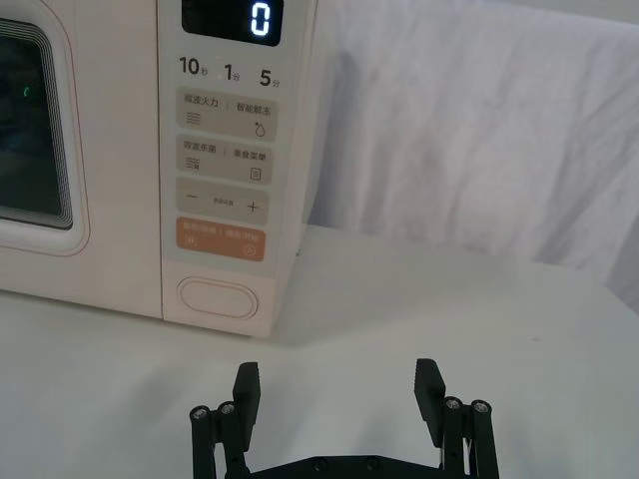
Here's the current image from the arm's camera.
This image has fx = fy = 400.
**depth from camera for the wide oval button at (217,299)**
approximately 27.4 centimetres

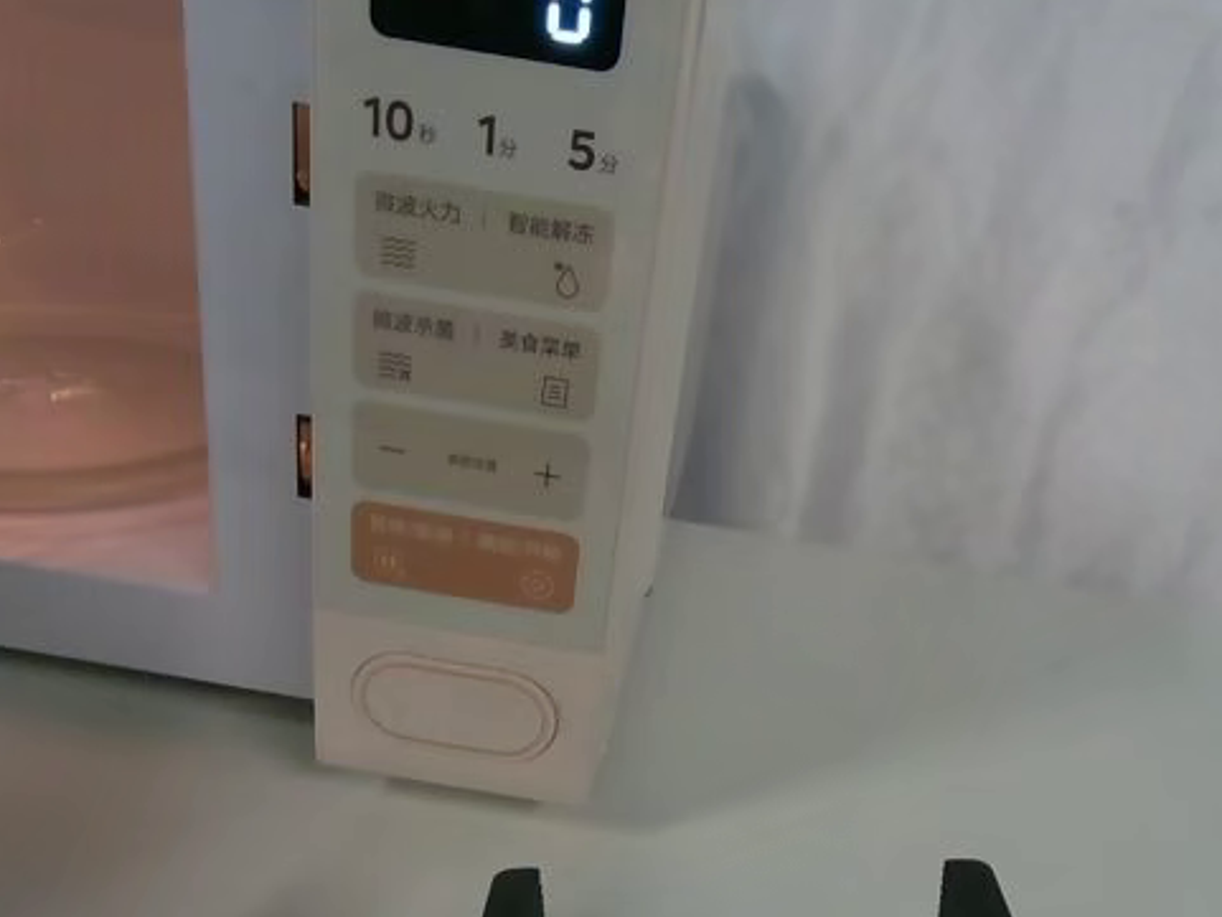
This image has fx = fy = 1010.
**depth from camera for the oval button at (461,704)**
approximately 27.4 centimetres

